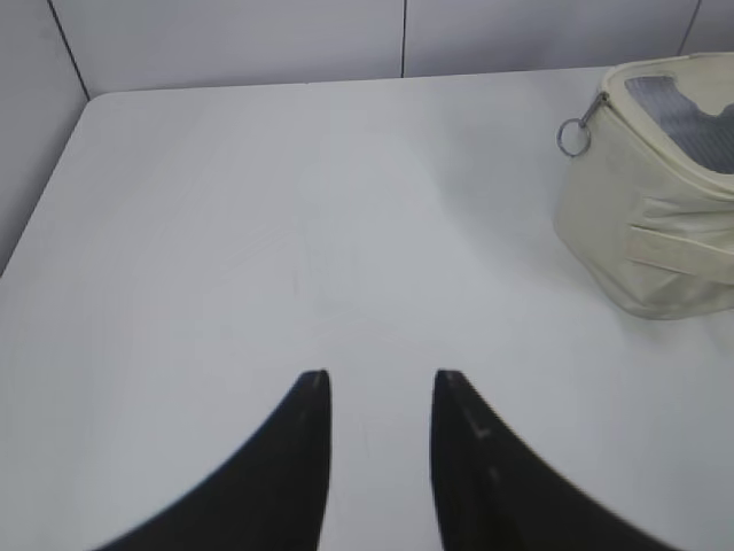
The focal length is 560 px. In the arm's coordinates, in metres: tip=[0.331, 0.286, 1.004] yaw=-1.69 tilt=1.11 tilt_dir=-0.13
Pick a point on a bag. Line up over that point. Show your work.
Bag: pixel (646, 215)
Where the gripper would land: below the image
Offset right in the image ≈ 0.194 m
Offset up in the image ≈ 0.234 m
Image right, in the arm's axes = (cos(yaw), sin(yaw)) = (cos(-1.69), sin(-1.69)) = (-0.119, -0.993)
Image up, in the arm's axes = (-sin(yaw), cos(yaw)) = (0.993, -0.119)
Move = offset right × image right + offset up × image up = 0.194 × (-0.119, -0.993) + 0.234 × (0.993, -0.119) = (0.209, -0.220) m
Target = tip + move = (0.331, 0.286) + (0.209, -0.220) = (0.540, 0.066) m
Length of the move = √(0.209² + (-0.220)²) = 0.303 m
Lined up before the move (within 0.02 m)? 0.303 ≥ 0.02, so no
